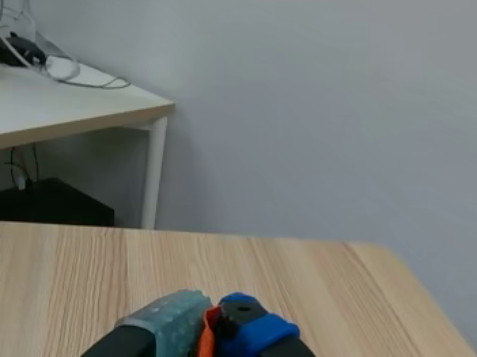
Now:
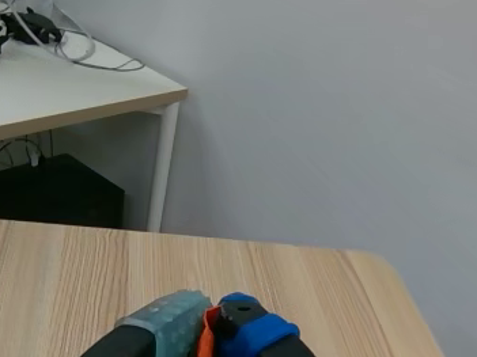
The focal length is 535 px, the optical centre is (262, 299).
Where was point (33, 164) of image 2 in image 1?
[20, 188]
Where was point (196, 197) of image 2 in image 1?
[187, 214]
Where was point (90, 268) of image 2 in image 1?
[87, 264]
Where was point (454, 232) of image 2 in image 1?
[455, 226]
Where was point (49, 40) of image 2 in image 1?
[34, 62]
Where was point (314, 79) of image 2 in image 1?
[303, 83]
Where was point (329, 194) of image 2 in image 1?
[324, 198]
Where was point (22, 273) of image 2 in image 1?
[14, 270]
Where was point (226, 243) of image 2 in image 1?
[227, 239]
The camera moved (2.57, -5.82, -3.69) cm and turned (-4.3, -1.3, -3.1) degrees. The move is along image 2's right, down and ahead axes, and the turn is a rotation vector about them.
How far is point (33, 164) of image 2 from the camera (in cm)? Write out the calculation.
Match in image 1: (20, 188)
Lens distortion: small
Without the rotation = (20, 188) rotated by (4.3, 1.3, 3.1) degrees = (37, 134)
Parallax in y = 134 - 164 = -30 px
Pixels from centre = 134 - 299 = -165 px
Depth = (focal length * move down - pixels from centre * move ahead) / parallax = (535 * (-5.82) - (-165) * (-3.69)) / (-30) = (-3113.7 - 608.85) / (-30) = -3722.55 / (-30) = 124.1 cm
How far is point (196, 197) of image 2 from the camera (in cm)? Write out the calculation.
Match in image 1: (187, 214)
Lens distortion: small
Without the rotation = (187, 214) rotated by (4.3, 1.3, 3.1) degrees = (204, 169)
Parallax in y = 169 - 197 = -28 px
Pixels from centre = 169 - 299 = -130 px
Depth = (focal length * move down - pixels from centre * move ahead) / parallax = (535 * (-5.82) - (-130) * (-3.69)) / (-28) = (-3113.7 - 479.7) / (-28) = -3593.4 / (-28) = 128.3 cm
